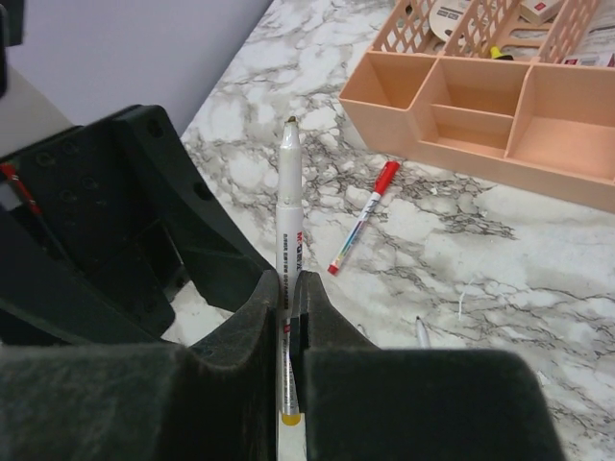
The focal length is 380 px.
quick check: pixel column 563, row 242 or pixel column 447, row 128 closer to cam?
The nearer one is pixel column 563, row 242.
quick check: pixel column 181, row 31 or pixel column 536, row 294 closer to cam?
The nearer one is pixel column 536, row 294.
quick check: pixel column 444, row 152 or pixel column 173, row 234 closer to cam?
The nearer one is pixel column 173, row 234.
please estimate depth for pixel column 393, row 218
About 39.7 centimetres.
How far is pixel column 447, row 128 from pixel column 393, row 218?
I get 10.4 centimetres.
